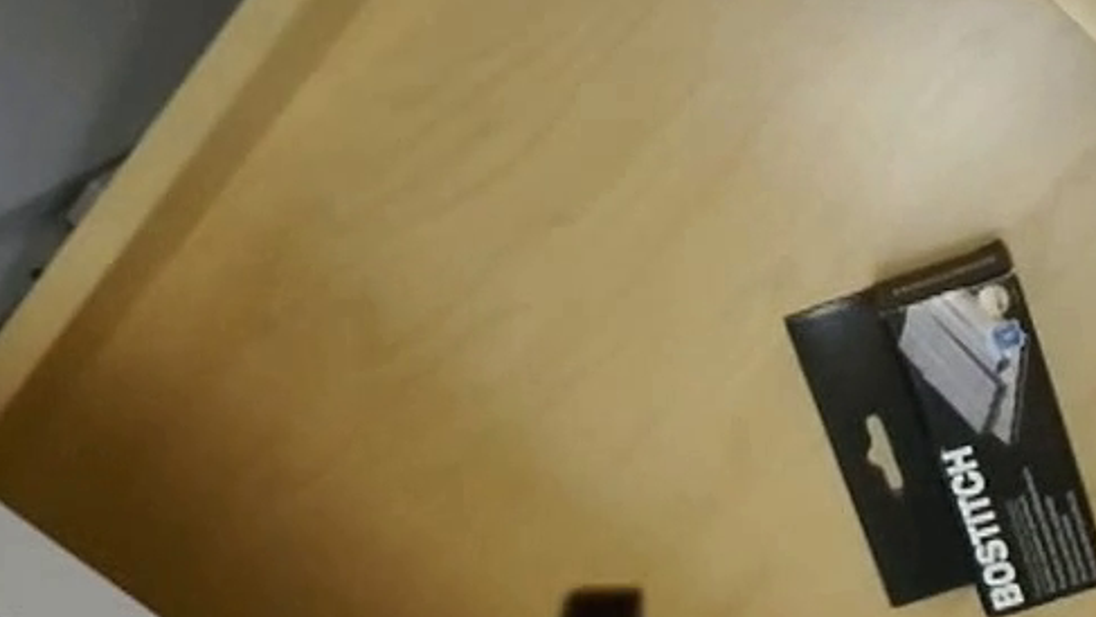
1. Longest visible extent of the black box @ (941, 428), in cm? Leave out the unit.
11.5
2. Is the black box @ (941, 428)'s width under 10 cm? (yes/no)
Yes.
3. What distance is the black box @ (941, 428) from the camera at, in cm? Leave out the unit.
50.9
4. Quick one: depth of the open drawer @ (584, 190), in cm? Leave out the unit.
50.3
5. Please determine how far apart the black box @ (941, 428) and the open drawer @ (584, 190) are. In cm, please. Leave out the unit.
13.2
